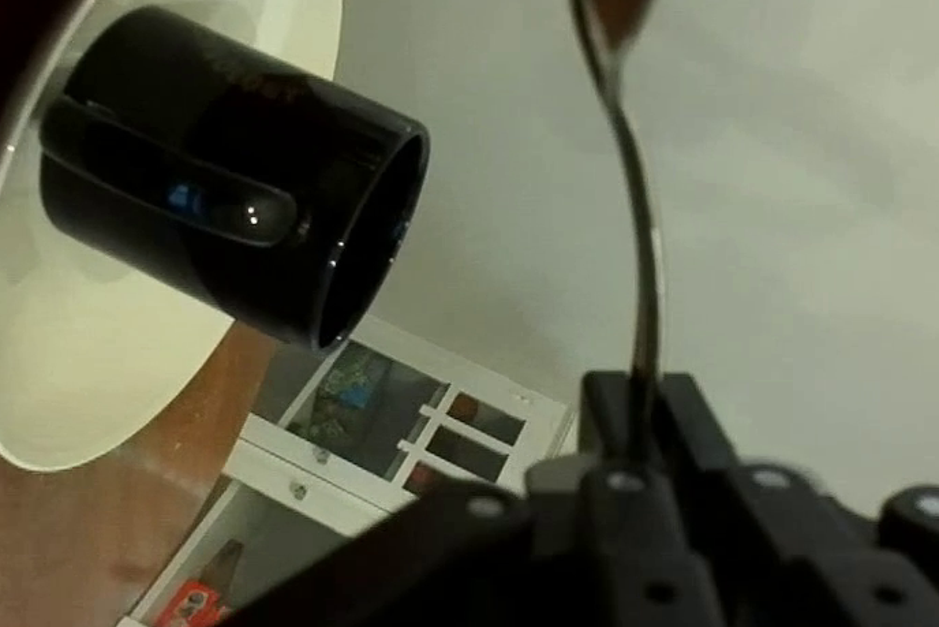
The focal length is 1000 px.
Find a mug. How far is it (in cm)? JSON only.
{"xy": [234, 172], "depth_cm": 26.4}
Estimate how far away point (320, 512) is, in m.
2.183
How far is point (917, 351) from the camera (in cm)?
203.1
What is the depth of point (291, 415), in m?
2.397
